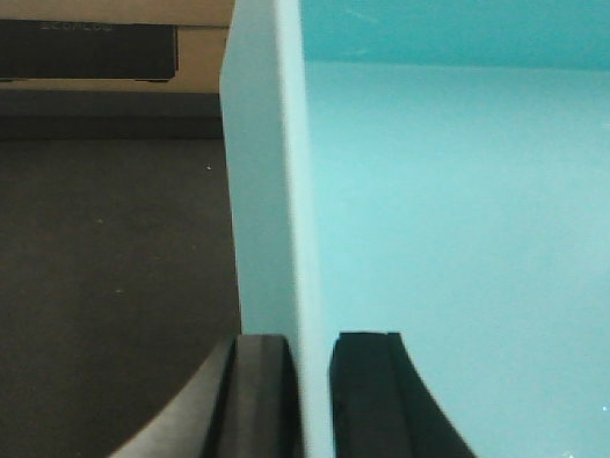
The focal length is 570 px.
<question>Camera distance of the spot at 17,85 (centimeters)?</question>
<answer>The depth is 73.2 centimeters.</answer>
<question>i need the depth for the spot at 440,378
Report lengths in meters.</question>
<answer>Depth: 0.206 meters.</answer>
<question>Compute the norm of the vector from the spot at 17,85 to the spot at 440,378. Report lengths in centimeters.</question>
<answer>Close to 70.9 centimeters.</answer>
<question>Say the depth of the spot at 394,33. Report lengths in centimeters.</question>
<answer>It's 21.8 centimeters away.</answer>
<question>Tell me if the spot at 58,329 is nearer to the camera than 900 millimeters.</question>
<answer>Yes.</answer>
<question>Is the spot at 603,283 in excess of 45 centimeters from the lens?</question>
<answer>No.</answer>
